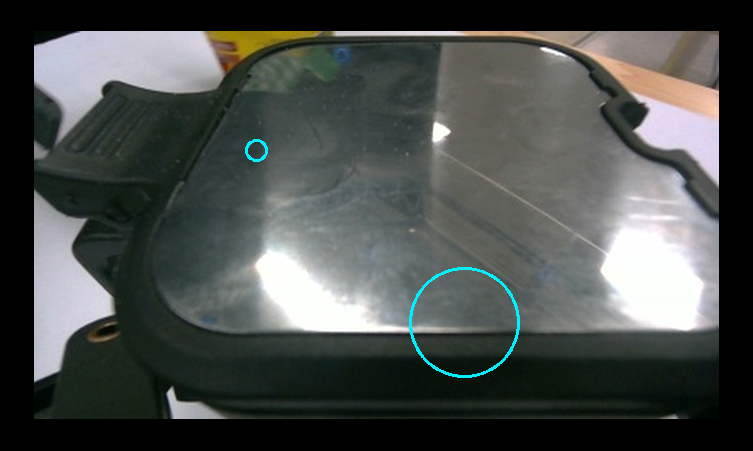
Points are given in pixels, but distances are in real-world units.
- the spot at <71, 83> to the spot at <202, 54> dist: 11.7 centimeters
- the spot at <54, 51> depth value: 36.7 centimeters
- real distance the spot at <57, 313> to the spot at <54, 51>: 35.1 centimeters
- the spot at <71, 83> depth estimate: 31.9 centimeters
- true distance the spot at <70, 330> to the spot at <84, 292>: 2.0 centimeters
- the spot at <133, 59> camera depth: 34.7 centimeters
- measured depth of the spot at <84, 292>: 17.5 centimeters
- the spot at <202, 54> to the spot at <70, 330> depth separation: 18.1 centimeters
